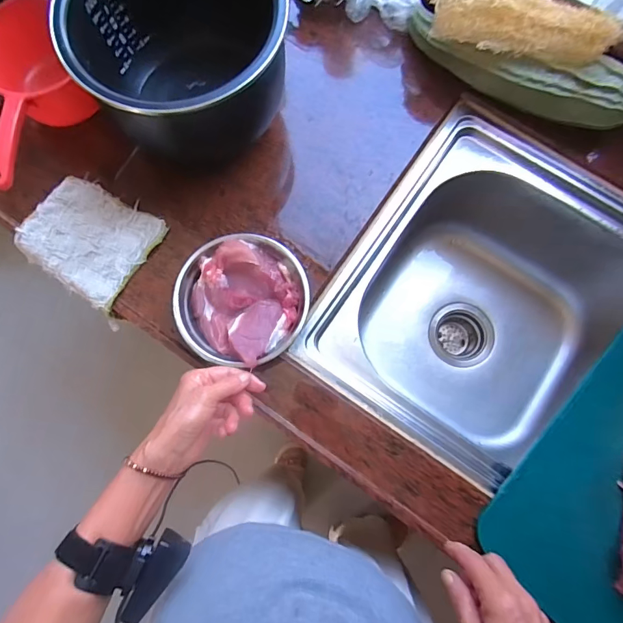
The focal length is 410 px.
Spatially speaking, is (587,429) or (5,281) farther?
(5,281)

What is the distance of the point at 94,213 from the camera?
504 millimetres

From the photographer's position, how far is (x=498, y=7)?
0.458 m

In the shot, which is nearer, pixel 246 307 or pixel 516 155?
pixel 246 307

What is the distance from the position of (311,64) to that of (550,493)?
1.989 ft

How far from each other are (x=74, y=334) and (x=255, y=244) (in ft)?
4.823

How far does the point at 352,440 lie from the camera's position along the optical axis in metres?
0.468

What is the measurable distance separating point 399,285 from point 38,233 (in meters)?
0.541

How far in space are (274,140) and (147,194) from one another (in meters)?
0.181

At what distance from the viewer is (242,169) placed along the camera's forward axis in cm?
53.1

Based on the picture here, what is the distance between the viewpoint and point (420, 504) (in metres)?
0.455

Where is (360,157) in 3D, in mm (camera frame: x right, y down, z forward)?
(64, -204, 542)

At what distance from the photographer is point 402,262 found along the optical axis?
2.367 ft

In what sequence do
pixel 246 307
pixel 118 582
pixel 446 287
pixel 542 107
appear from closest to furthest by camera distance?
pixel 118 582
pixel 246 307
pixel 542 107
pixel 446 287

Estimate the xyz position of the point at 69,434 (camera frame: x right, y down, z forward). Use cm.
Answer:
(-103.6, 52.6, 170.7)

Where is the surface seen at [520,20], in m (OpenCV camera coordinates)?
(0.232, -0.325, 0.463)

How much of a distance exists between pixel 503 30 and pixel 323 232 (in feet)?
0.987

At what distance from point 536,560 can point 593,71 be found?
55.3cm

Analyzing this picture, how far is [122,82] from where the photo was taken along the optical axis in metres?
0.511

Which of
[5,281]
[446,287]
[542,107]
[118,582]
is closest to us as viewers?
[118,582]

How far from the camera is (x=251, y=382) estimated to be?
42.5 centimetres

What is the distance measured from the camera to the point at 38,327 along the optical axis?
1.509 m
